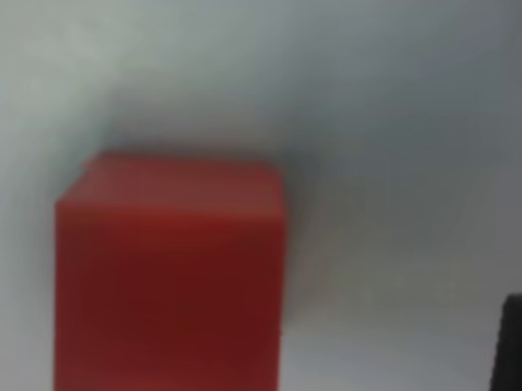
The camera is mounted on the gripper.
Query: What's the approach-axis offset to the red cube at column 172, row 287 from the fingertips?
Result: about 1.5 cm
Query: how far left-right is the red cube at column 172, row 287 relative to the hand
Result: left: 0.4 cm
